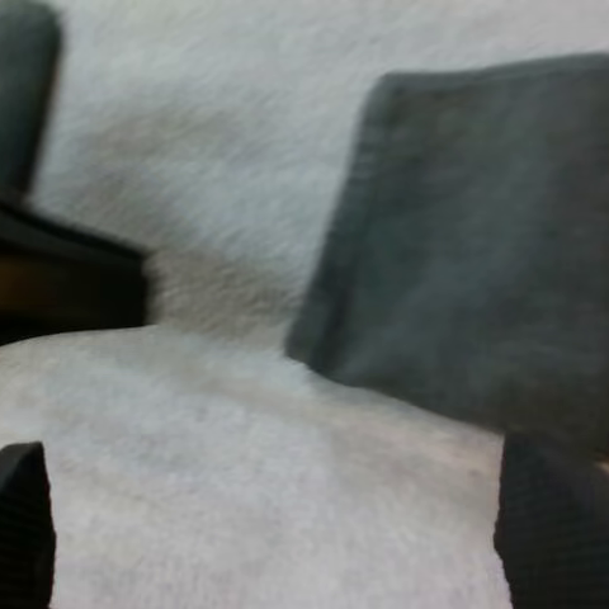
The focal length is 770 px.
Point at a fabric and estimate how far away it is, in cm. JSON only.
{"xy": [468, 297], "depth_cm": 35.5}
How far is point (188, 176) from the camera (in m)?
0.46
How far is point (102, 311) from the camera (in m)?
0.26
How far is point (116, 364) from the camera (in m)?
0.46
